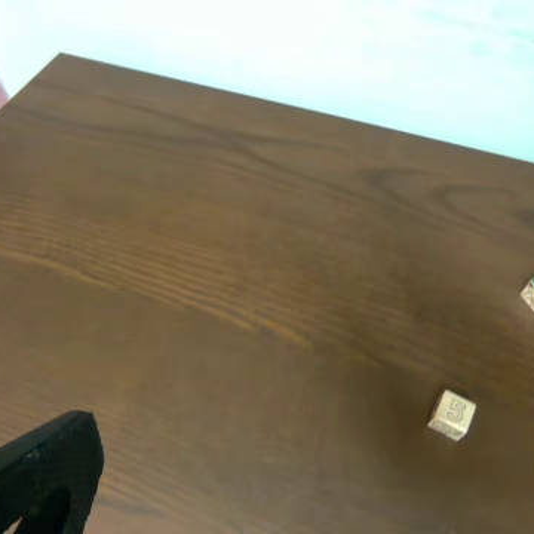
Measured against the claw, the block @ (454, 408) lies right.
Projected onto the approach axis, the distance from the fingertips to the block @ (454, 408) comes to twenty-six centimetres.
